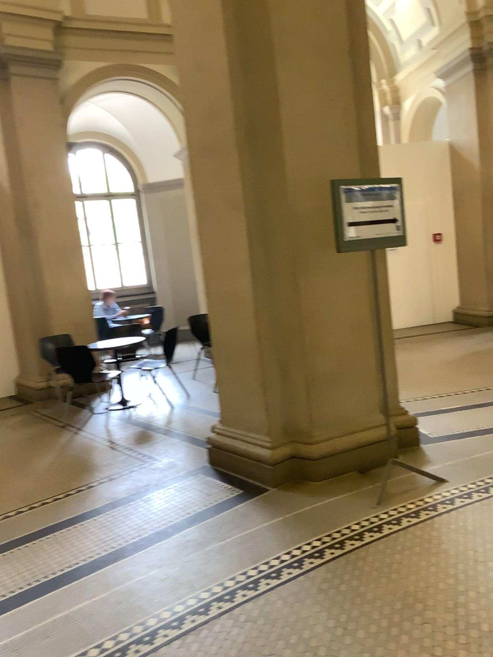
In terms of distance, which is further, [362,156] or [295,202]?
[362,156]

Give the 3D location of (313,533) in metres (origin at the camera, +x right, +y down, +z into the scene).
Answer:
(0.34, 1.06, 2.80)

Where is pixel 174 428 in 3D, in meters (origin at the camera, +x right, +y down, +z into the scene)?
(-0.65, 0.91, 4.88)

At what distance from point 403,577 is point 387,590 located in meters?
0.12

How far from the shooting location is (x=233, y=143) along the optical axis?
11.2ft

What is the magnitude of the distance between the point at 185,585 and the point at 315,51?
310 centimetres

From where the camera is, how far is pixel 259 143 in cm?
339

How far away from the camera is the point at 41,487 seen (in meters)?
3.85

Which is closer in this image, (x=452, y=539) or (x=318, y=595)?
(x=318, y=595)

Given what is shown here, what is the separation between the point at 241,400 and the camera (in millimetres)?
3682

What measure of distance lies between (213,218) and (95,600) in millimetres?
2296

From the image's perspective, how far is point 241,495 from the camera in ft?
11.1

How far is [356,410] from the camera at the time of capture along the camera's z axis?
3701 millimetres

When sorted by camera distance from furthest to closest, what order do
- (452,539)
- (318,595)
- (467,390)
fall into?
(467,390), (452,539), (318,595)

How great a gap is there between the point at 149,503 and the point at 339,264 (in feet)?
6.36

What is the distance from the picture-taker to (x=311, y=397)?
3568 millimetres

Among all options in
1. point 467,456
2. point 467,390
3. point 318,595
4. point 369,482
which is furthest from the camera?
point 467,390

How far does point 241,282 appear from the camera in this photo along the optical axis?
136 inches

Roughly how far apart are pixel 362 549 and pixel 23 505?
2.21m

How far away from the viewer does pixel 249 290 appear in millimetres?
3453

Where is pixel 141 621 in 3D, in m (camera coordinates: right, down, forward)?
(-0.44, 1.21, 2.26)

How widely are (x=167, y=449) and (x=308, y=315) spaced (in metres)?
1.73
